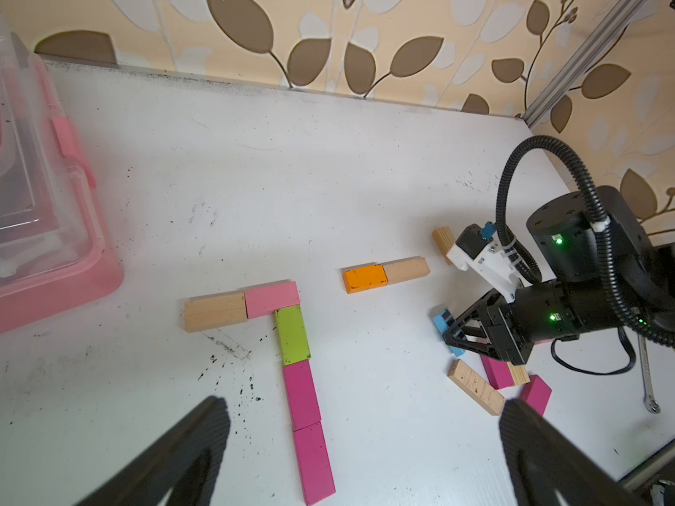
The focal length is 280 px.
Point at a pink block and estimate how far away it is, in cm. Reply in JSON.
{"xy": [272, 298], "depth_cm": 33.2}
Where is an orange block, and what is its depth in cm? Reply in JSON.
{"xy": [364, 278], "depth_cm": 38.3}
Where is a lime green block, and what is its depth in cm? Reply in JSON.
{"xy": [293, 334], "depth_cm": 32.1}
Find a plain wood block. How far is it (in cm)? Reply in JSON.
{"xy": [216, 312], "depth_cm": 30.7}
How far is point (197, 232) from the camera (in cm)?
35.5
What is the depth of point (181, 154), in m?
0.40
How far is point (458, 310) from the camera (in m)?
0.42
